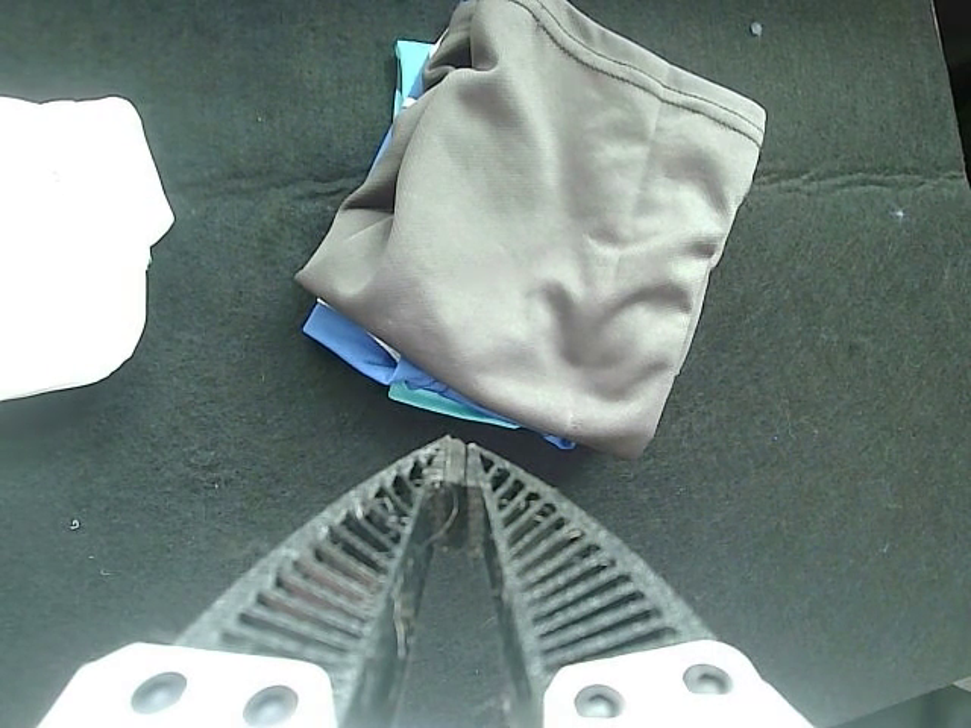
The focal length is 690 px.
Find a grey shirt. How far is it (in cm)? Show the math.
Position in the image: (546, 258)
Edge pixels: (456, 389), (640, 47)
Size in pixels = sqrt((640 - 456)**2 + (389 - 47)**2) = 388 px
Actual size ~ 17.1 cm
Distance from the camera = focal length * actual size / size in pixels = 690 * 17.1 / 388 = 30.4 cm
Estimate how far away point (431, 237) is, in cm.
28.0
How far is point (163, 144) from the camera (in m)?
0.304
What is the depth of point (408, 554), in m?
0.099
